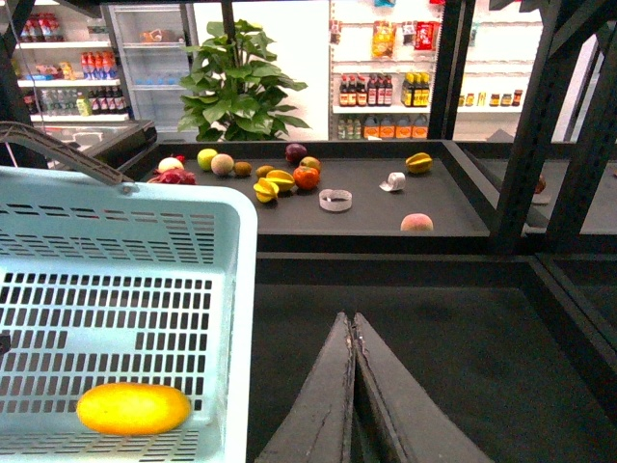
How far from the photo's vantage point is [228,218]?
41.5 centimetres

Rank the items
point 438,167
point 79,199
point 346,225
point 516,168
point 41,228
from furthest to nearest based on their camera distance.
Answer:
point 438,167 → point 346,225 → point 516,168 → point 41,228 → point 79,199

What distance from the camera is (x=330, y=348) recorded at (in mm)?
83

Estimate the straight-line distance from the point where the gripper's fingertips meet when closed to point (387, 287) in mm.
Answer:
743

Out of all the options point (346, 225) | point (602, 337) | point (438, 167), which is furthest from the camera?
point (438, 167)

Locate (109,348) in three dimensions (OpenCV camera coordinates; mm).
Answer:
(-266, 150, 508)

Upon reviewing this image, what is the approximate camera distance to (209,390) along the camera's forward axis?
0.51 metres

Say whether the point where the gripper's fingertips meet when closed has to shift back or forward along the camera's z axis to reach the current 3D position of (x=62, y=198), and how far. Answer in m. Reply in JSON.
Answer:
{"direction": "forward", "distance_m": 0.285}

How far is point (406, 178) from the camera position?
1.29 meters

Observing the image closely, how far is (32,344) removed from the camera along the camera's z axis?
1.623ft

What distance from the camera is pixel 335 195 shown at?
1169 millimetres

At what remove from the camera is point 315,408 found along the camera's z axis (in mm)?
66

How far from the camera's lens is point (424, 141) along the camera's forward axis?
1.43 meters

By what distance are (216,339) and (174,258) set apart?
0.12 metres

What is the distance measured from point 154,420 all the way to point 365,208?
0.82 meters

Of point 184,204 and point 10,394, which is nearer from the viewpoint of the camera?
point 184,204

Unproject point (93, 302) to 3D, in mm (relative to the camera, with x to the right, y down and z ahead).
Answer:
(-298, 92, 526)

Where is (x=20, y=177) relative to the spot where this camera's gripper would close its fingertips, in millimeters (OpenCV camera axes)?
(-285, -79, 265)

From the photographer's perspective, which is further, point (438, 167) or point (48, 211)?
point (438, 167)

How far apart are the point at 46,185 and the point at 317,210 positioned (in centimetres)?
81.2

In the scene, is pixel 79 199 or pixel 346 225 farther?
pixel 346 225

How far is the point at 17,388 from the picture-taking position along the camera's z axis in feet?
1.60

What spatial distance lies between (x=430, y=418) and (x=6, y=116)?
0.96 m

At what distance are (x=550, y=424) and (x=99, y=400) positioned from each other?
0.61 meters

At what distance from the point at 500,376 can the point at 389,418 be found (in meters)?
0.67

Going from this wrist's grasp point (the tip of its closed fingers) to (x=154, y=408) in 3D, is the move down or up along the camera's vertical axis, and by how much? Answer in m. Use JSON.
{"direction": "down", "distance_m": 0.178}

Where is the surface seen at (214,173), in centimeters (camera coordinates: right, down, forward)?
(-34.7, -23.1, 140.8)
